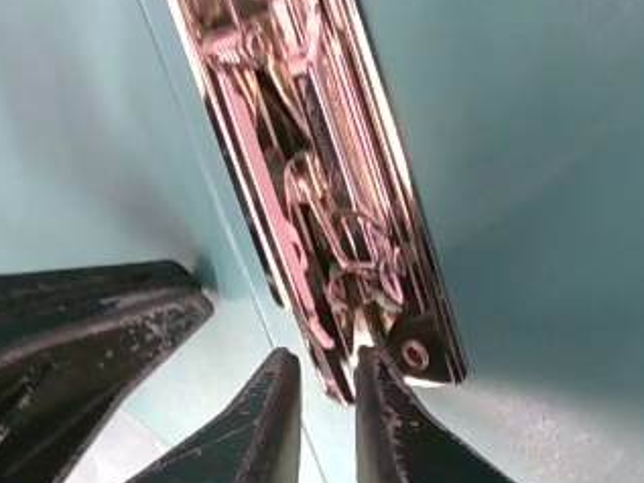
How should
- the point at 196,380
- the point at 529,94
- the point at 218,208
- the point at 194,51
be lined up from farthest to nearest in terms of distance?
the point at 196,380
the point at 218,208
the point at 194,51
the point at 529,94

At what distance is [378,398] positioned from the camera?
0.113 meters

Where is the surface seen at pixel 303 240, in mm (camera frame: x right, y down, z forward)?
(-3, 0, 151)

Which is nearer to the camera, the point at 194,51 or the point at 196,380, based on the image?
the point at 194,51

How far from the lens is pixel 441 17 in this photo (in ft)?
0.393

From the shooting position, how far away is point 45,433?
0.177 meters

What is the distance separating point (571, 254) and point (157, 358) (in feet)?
0.336

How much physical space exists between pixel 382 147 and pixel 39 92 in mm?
103

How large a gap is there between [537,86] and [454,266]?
0.037 m

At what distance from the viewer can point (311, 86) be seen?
136mm

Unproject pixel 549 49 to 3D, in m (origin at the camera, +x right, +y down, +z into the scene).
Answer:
(0.032, -0.027, 0.111)

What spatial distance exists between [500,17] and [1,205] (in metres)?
0.171

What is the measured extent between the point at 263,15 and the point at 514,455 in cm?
9.2

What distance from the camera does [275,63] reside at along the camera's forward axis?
137 millimetres

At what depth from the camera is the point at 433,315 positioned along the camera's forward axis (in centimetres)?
14.2

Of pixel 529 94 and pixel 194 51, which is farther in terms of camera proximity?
pixel 194 51

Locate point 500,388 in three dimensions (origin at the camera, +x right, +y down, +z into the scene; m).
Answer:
(0.033, 0.027, 0.143)

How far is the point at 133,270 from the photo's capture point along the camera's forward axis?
179 millimetres

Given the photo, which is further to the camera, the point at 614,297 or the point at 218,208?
the point at 218,208

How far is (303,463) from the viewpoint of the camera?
0.193 meters

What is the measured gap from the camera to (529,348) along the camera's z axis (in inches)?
5.33

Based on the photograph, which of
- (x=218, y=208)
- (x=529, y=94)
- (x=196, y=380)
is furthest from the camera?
(x=196, y=380)

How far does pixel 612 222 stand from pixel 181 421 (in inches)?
5.67
